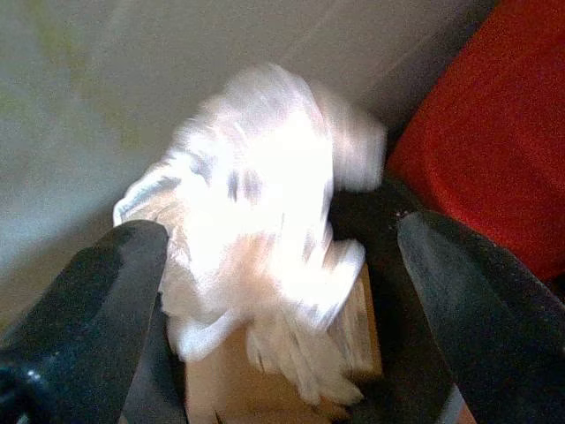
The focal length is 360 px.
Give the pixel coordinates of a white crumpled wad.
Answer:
(257, 202)

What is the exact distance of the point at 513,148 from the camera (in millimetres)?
252

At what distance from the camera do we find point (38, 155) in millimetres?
242

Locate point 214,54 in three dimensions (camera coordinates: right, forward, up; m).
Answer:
(-0.042, 0.226, 0.097)

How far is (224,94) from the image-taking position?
0.833 feet

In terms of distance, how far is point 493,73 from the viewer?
233 mm

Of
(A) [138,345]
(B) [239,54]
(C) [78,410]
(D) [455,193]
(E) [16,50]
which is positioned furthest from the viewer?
(D) [455,193]

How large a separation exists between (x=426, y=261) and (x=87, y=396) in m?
0.076

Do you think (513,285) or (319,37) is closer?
(513,285)

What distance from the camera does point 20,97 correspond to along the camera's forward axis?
7.62 inches

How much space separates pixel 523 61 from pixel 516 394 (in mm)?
218

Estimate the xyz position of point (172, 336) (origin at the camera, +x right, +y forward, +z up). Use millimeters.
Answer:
(-122, 399, -145)

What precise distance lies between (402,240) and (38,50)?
0.188 meters

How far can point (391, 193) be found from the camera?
349 mm

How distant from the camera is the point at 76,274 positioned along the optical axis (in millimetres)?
69

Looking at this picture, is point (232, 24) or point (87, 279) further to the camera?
point (232, 24)

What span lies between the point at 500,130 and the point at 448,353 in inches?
8.84

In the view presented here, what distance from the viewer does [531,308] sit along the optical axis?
0.061 metres
